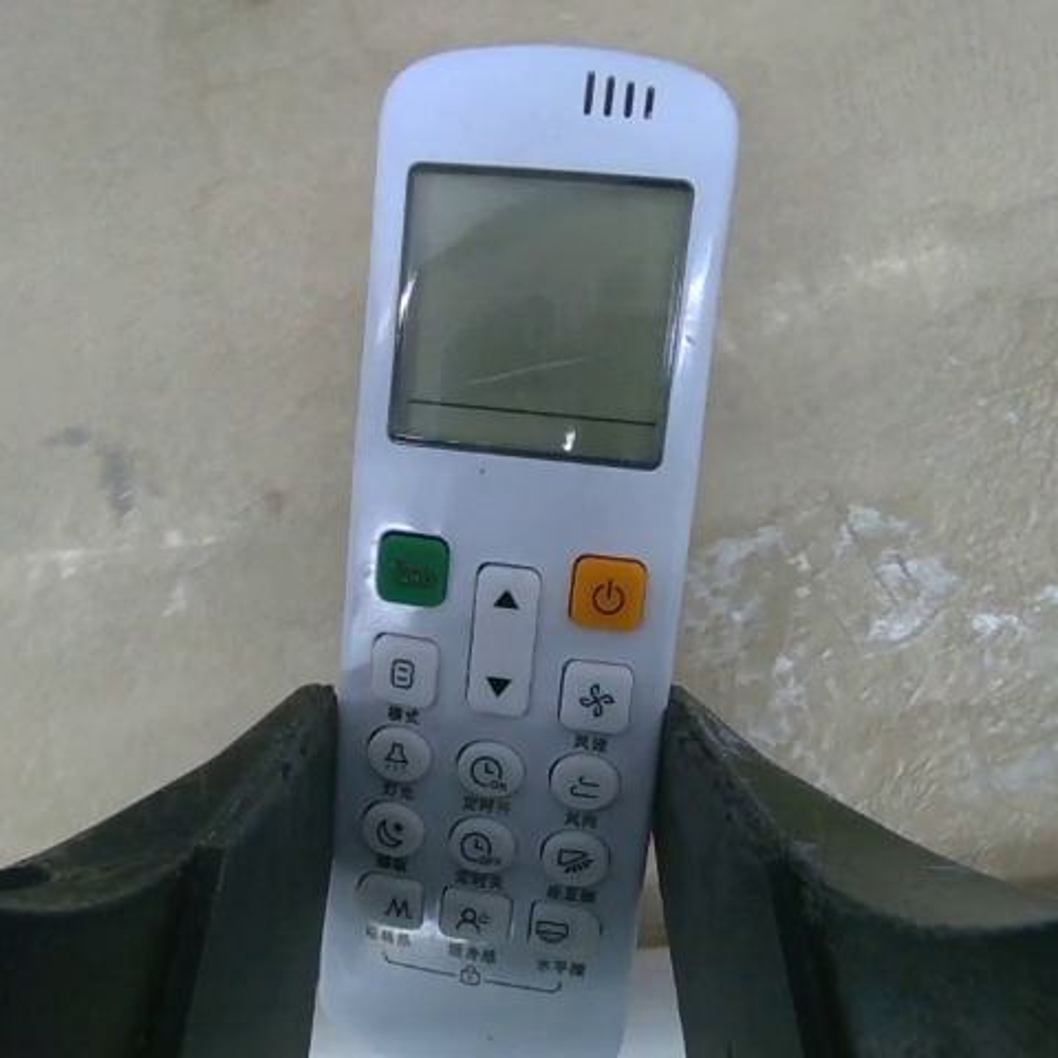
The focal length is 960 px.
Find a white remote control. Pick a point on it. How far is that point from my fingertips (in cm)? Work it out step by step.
Where the fingertips would meet: at (499, 712), depth ≈ 14.8 cm
White remote control: at (554, 148), depth ≈ 11.4 cm
Forward = object depth - fingertip depth = 11.4 - 14.8 = -3.4 cm
Right of the fingertips ≈ 0.7 cm
Down from the fingertips ≈ -7.3 cm
Total distance = sqrt(forward^2 + right^2 + down^2) = sqrt((-3.4)^2 + 0.7^2 + (-7.3)^2) = 8.1 cm
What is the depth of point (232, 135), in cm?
15.7
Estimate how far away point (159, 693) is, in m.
0.174
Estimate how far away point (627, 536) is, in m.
0.121
